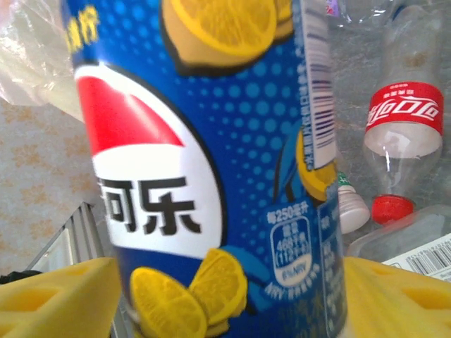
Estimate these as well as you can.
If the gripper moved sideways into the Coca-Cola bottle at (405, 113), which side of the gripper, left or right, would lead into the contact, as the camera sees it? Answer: right
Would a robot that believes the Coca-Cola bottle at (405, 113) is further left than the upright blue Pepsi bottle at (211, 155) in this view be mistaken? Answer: yes
